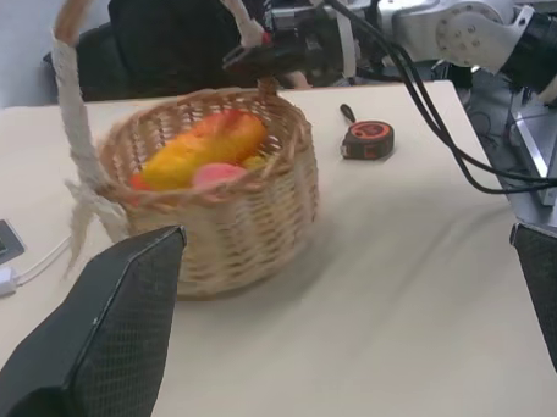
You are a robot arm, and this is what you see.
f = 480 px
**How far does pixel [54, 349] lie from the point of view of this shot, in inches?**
2.4

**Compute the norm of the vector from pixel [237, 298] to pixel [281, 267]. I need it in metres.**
0.049

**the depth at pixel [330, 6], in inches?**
14.8

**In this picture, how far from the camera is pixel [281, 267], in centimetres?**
41.8

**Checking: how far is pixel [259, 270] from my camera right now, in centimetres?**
38.1

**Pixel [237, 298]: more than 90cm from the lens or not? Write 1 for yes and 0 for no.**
0

